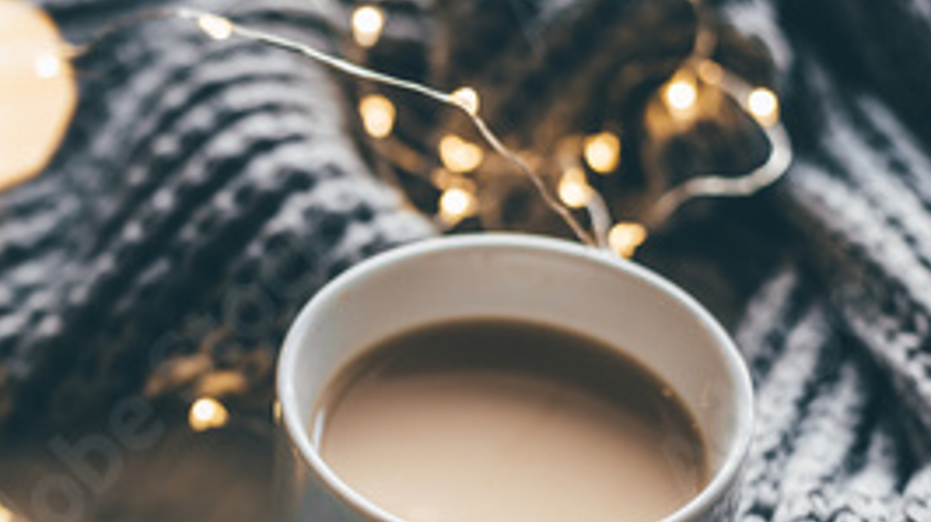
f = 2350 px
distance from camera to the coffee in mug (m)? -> Somewhere near 0.458 m.
